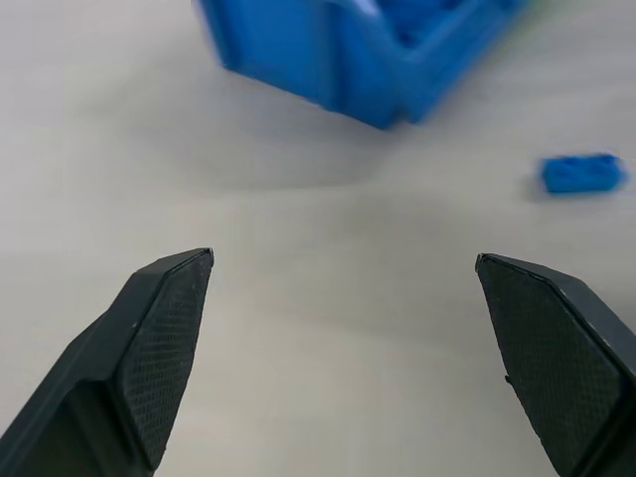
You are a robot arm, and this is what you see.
Prompt: Checking: how far is the point at 590,326 from the point at 351,187? Answer in centimeters. Just the number.
Response: 14.7

Prompt: What is the direct line distance between the point at 190,279 and the point at 543,179? Answer in centimeters. Just the number.
Response: 17.2

Prompt: Depth estimate for the point at 543,179, please. Answer in centimeters. Just the number.
Response: 18.5

